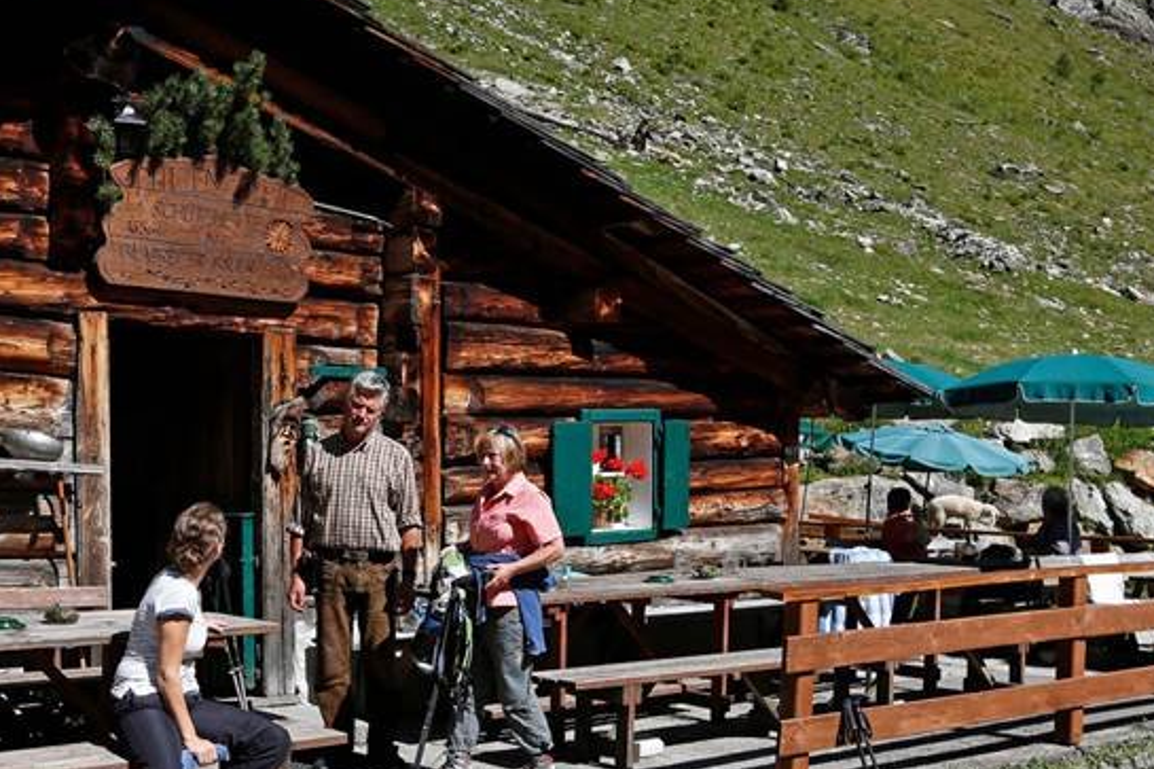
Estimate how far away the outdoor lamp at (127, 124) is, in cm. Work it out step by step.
Edges: (127, 97), (131, 158)
True size ≈ 36.5 cm
Apparent size = √((131 − 127)² + (158 − 97)²) = 61 px
Focal length ≈ 1520 px
Depth = focal length × true size ÷ apparent size = 1520 × 36.5 ÷ 61 = 909.5 cm
